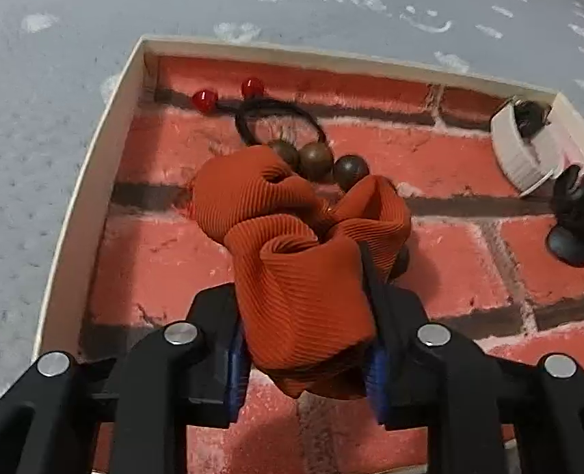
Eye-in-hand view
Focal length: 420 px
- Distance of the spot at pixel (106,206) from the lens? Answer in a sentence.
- In camera coordinates, the spot at pixel (106,206) has a depth of 18.8 cm.
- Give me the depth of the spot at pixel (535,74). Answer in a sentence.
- The camera sees the spot at pixel (535,74) at a depth of 38.5 cm.
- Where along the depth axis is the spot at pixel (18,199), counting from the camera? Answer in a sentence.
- In this image, the depth of the spot at pixel (18,199) is roughly 18.5 cm.
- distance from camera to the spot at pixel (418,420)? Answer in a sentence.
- The spot at pixel (418,420) is at a depth of 7.2 cm.
